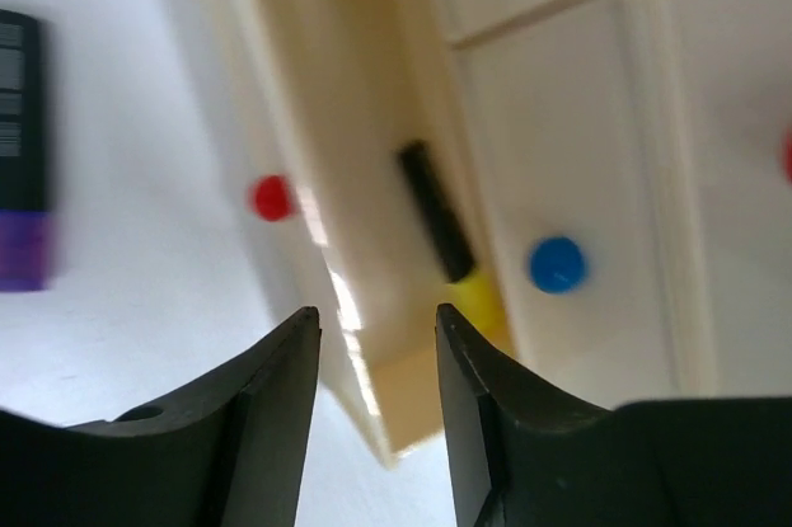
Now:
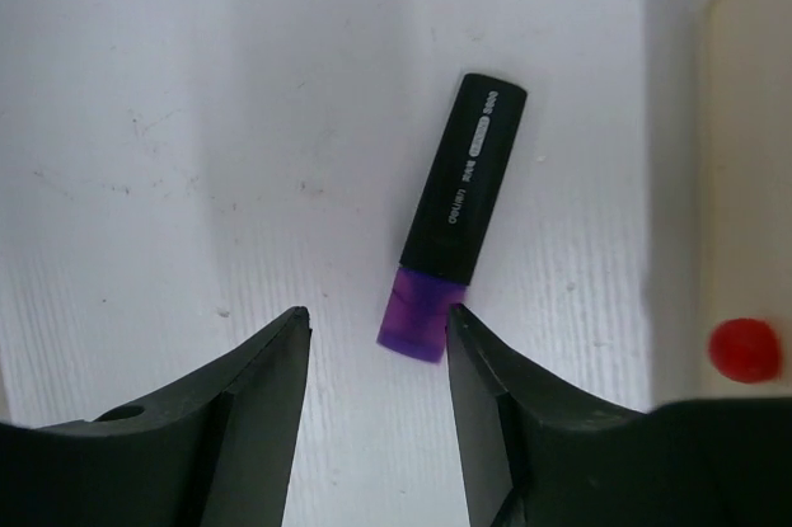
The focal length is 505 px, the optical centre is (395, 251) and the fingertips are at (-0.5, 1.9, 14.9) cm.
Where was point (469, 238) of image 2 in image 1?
[28, 167]
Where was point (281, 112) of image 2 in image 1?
out of view
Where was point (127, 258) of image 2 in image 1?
out of view
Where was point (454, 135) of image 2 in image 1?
out of view
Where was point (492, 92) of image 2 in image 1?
[5, 24]
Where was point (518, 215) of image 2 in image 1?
[78, 139]
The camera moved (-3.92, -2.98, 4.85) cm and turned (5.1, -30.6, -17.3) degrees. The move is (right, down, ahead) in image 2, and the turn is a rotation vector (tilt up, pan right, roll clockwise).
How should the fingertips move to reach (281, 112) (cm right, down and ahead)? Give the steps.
Same point in image 1: out of view, so can't triangulate
Depth ≈ 19.5 cm
Right of the camera = (x - centre x) × depth / focal length = (281 - 395) × 19.5 / 505 = -4.4 cm
Down from the camera = (y - centre y) × depth / focal length = (112 - 251) × 19.5 / 505 = -5.4 cm
Offset = (right, down, depth) - fingertips = (-4.4, -5.4, 19.5) - (-0.5, 1.9, 14.9) = (-3.9, -7.3, 4.6) cm
Would closing now pinch that exact spot? no
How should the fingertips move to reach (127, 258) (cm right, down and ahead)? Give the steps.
Same point in image 1: out of view, so can't triangulate
Depth ≈ 21.2 cm
Right of the camera = (x - centre x) × depth / focal length = (127 - 395) × 21.2 / 505 = -11.3 cm
Down from the camera = (y - centre y) × depth / focal length = (258 - 251) × 21.2 / 505 = 0.3 cm
Offset = (right, down, depth) - fingertips = (-11.3, 0.3, 21.2) - (-0.5, 1.9, 14.9) = (-10.8, -1.6, 6.3) cm
Would closing now pinch that exact spot? no
